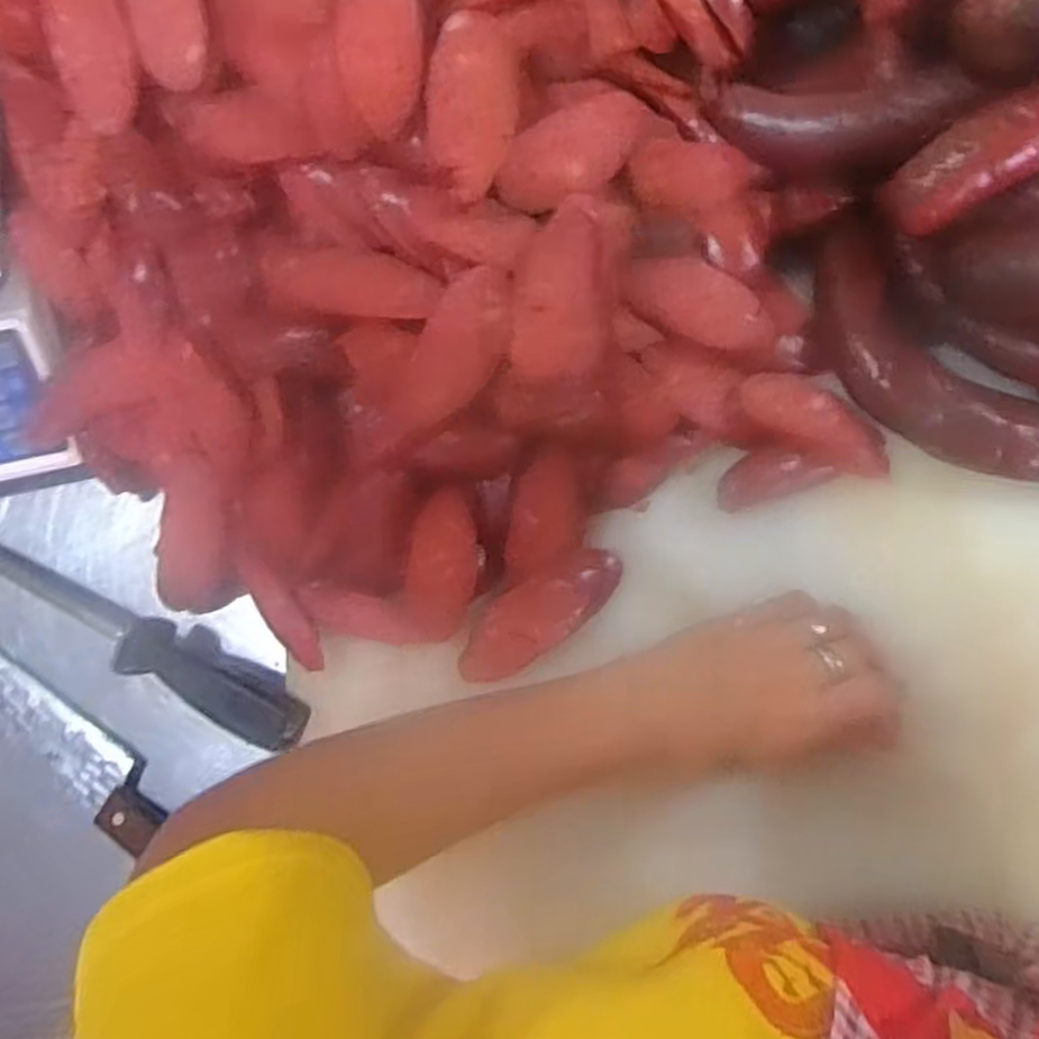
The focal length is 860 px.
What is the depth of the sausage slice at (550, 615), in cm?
47.9
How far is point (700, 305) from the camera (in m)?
0.455
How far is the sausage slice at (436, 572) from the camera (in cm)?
47.2
